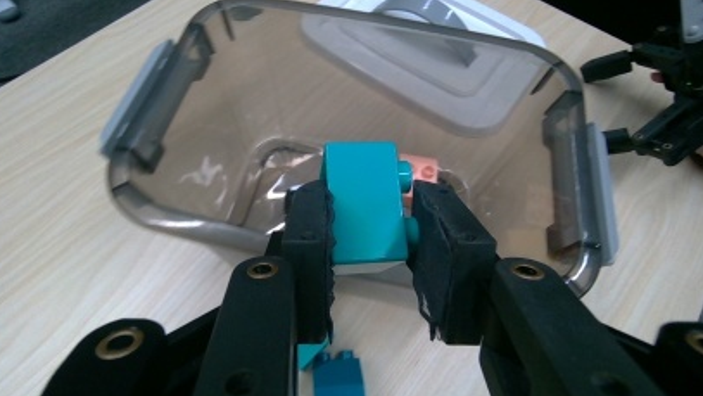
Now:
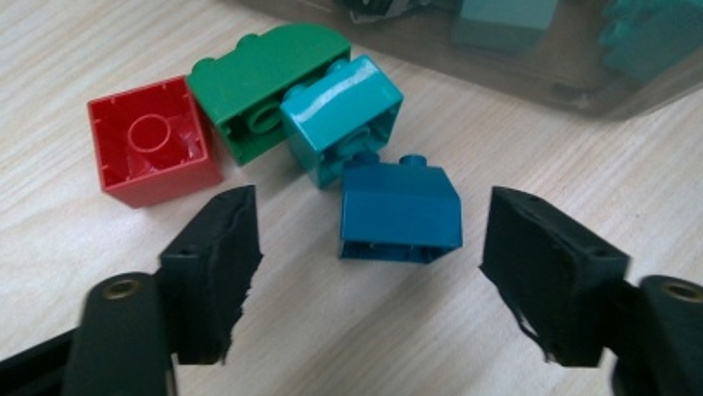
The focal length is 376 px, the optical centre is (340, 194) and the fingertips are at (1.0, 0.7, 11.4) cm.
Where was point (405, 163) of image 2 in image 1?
[341, 357]
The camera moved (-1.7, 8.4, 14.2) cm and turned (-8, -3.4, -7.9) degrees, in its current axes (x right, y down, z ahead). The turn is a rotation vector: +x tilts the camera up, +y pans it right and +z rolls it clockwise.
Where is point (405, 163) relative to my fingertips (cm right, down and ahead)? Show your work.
Match in image 1: (341, 357)
Lens distortion: small
Without the rotation = (341, 357) rotated by (8, 3.4, 7.9) degrees = (345, 298)
Disparity in y = 298 - 163 = 135 px
Pixels from centre = 298 - 194 = 104 px
Depth = (focal length · move down - pixels from centre · move ahead) / disparity = (376 · 8.4 - 104 · 14.2) / 135 = (3158.4 - 1476.8) / 135 = 1681.6 / 135 = 12.5 cm
Right of the camera = (x - centre x) · depth / focal length = (405 - 340) · 12.5 / 376 = 2.2 cm
Down from the camera = (y - centre y) · depth / focal length = (163 - 194) · 12.5 / 376 = -1.0 cm
Offset = (right, down, depth) - fingertips = (2.2, -1.0, 12.5) - (1.0, 0.7, 11.4) = (1.2, -1.7, 1.1) cm
Would the fingertips close on that exact spot? no
